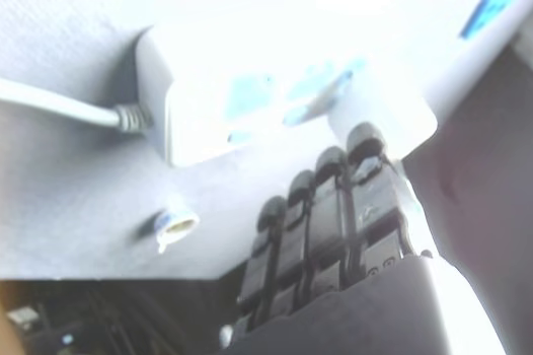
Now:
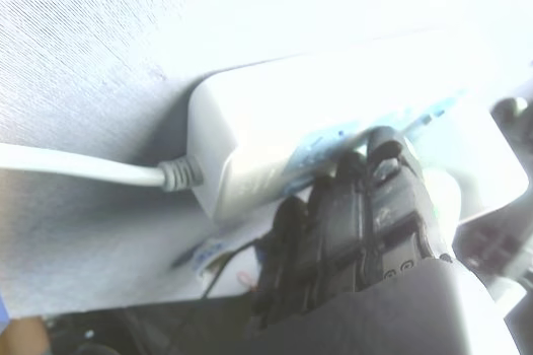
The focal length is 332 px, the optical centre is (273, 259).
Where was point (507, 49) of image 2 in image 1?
[426, 20]
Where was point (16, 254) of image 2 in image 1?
out of view
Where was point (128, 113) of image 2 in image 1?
[84, 60]
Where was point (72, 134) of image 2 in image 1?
[38, 78]
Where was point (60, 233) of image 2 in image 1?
[31, 182]
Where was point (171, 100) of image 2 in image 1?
[120, 51]
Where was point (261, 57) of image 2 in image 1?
[195, 14]
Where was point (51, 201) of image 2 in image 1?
[22, 145]
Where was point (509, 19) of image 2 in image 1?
out of view
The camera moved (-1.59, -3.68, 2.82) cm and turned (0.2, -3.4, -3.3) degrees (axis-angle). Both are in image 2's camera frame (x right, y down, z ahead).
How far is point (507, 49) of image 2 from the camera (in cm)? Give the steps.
Same point in image 1: (426, 20)
Lens distortion: small
Corrected for the turn = (426, 20) rotated by (-0.2, 3.4, 3.3) degrees = (464, 24)
Parallax in x = 464 - 507 = -43 px
Pixels from centre = 464 - 273 = 191 px
Depth = (focal length · move right - pixels from centre · move ahead) / parallax = (332 · (-1.59) - 191 · 2.82) / (-43) = (-527.88 - 538.62) / (-43) = -1066.5 / (-43) = 24.8 cm
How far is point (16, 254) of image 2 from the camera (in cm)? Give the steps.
Same point in image 1: out of view, so can't triangulate
Depth by eye ≈ 15.9 cm
